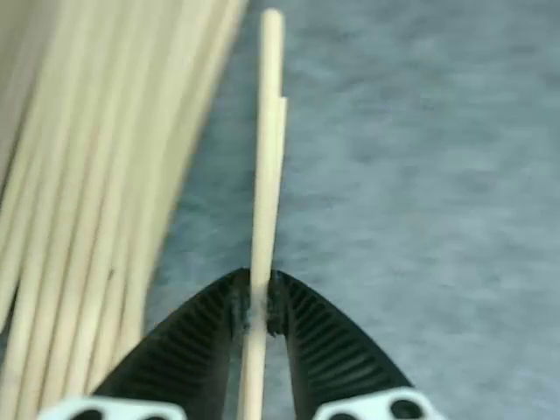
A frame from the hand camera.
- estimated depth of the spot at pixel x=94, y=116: 13.2 cm.
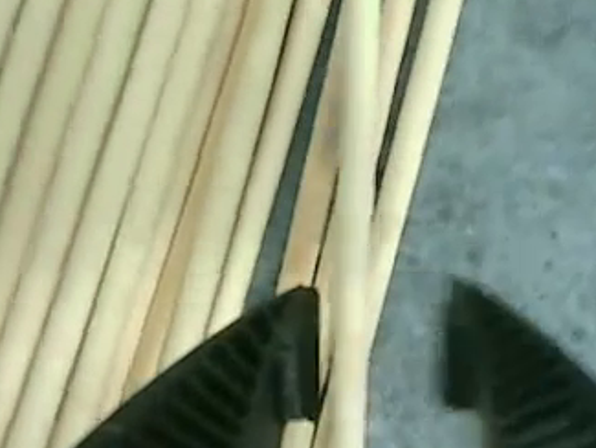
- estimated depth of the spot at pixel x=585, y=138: 15.1 cm.
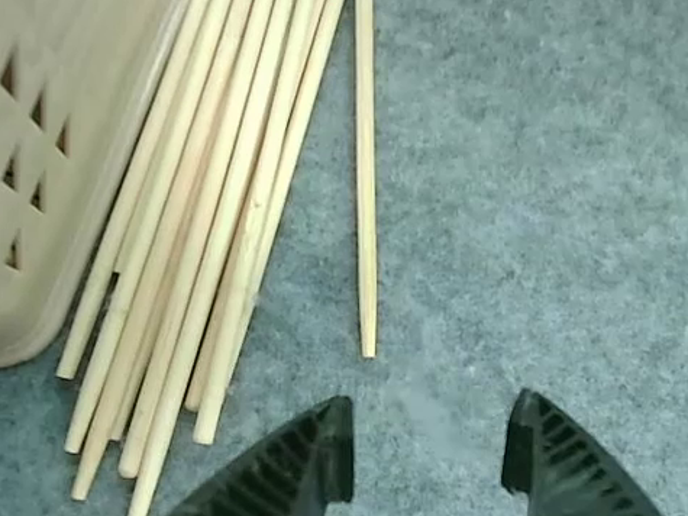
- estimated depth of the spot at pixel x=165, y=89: 21.6 cm.
